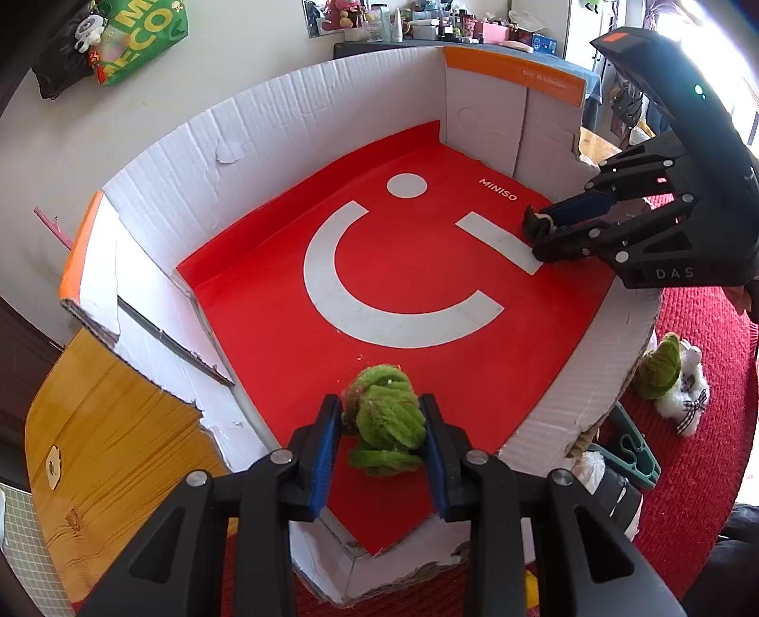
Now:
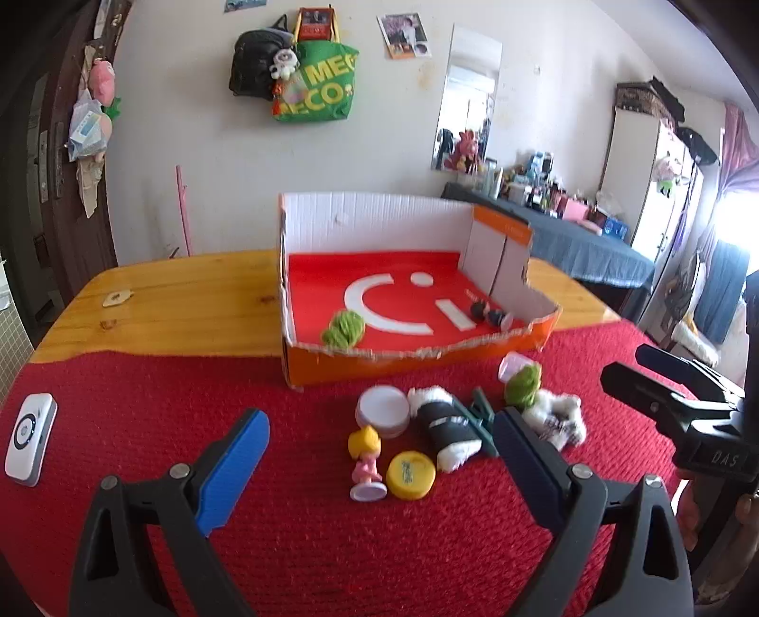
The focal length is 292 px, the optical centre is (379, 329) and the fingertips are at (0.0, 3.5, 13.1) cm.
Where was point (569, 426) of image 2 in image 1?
[701, 397]
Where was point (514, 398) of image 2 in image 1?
[654, 393]
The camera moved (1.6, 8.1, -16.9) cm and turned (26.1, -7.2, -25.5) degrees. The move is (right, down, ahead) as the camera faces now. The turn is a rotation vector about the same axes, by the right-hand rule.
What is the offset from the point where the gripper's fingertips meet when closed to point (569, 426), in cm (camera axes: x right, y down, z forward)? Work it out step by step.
In image 1: (701, 397)
Lens distortion: too large to triangulate
Estimated depth ≈ 18.9 cm
Right of the camera ≈ 15.3 cm
Down from the camera ≈ 7.8 cm
From the fingertips = (right, down, depth) − fingertips = (15.3, 7.8, 18.9) − (0.0, 3.5, 13.1) = (15.3, 4.3, 5.8) cm
Would closing now pinch that exact spot? no
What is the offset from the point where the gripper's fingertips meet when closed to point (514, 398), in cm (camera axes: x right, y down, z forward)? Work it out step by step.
In image 1: (654, 393)
Lens distortion: too large to triangulate
Estimated depth ≈ 21.5 cm
Right of the camera ≈ 11.0 cm
Down from the camera ≈ 5.7 cm
From the fingertips = (right, down, depth) − fingertips = (11.0, 5.7, 21.5) − (0.0, 3.5, 13.1) = (11.0, 2.2, 8.4) cm
Would closing now pinch that exact spot? no
